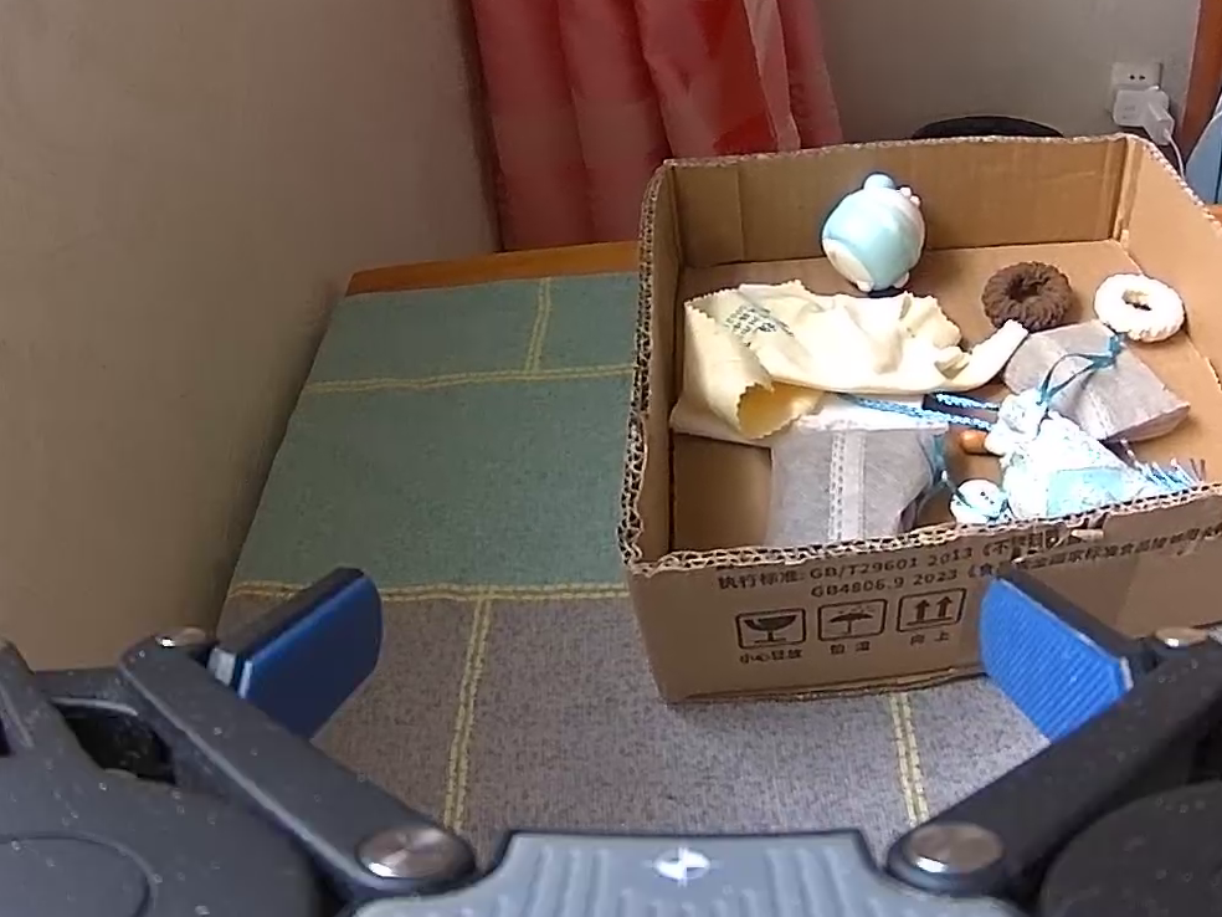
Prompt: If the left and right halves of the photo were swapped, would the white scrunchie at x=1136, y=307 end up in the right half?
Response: no

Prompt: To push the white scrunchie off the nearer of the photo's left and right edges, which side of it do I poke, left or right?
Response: left

